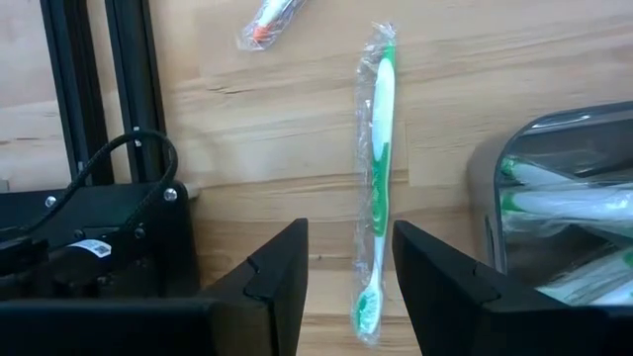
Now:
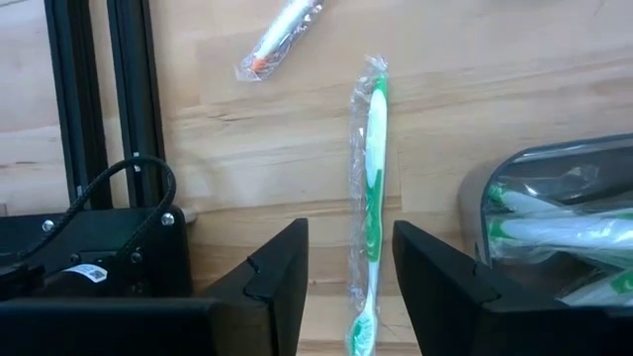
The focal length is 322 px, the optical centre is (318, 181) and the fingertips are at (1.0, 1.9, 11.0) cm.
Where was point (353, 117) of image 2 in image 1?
[359, 88]
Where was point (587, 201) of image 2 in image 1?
[601, 173]
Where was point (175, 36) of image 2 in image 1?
[172, 4]
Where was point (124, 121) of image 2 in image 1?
[122, 94]
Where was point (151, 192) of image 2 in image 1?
[153, 166]
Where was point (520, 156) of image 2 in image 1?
[534, 126]
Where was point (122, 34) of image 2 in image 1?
[117, 3]
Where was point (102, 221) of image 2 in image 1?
[104, 196]
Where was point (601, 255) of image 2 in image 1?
[616, 227]
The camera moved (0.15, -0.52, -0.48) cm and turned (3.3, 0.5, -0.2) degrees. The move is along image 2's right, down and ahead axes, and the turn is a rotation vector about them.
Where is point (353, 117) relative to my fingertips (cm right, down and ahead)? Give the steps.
Same point in image 1: (359, 88)
Lens distortion: small
With the camera's turn undone = (359, 88) rotated by (-3.3, -0.5, 0.2) degrees = (356, 108)
Shift in y = 108 - 117 = -9 px, too small to triangulate
Depth ~ 21.3 cm
Right of the camera = (x - centre x) * depth / focal length = (353 - 318) * 21.3 / 322 = 2.3 cm
Down from the camera = (y - centre y) * depth / focal length = (117 - 181) * 21.3 / 322 = -4.2 cm
From the fingertips = (right, down, depth) - fingertips = (2.3, -4.2, 21.3) - (1.0, 1.9, 11.0) = (1.3, -6.1, 10.3) cm
Would the fingertips close on that exact spot? no
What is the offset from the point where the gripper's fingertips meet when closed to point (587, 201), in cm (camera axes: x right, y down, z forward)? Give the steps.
Same point in image 1: (601, 173)
Lens distortion: small
With the camera's turn undone = (601, 173) rotated by (-3.3, -0.5, 0.2) degrees = (596, 193)
Shift in x = 596 - 587 = 9 px, too small to triangulate
Depth ~ 18.2 cm
Right of the camera ~ 15.5 cm
Down from the camera ~ 1.2 cm
From the fingertips = (right, down, depth) - fingertips = (15.5, 1.2, 18.2) - (1.0, 1.9, 11.0) = (14.5, -0.7, 7.2) cm
Would the fingertips close on that exact spot? no
